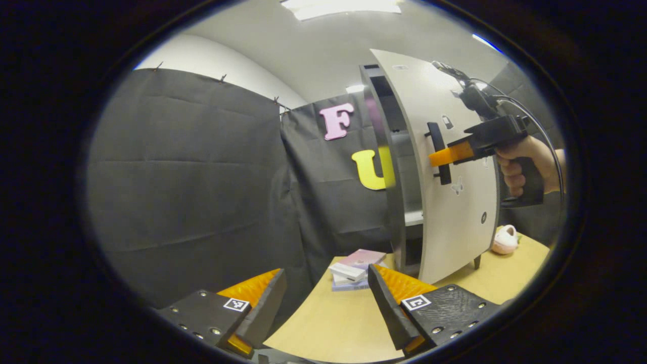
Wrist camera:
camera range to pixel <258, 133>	41.5 in
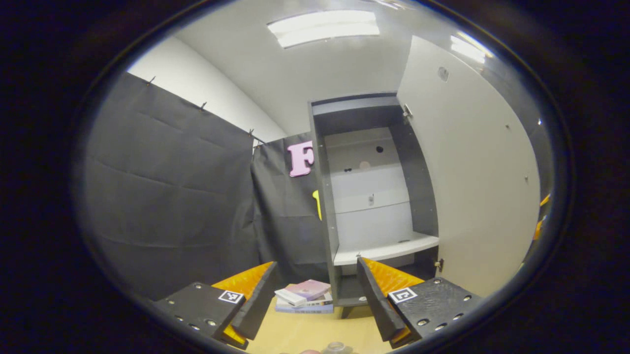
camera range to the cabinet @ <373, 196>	29.5 in
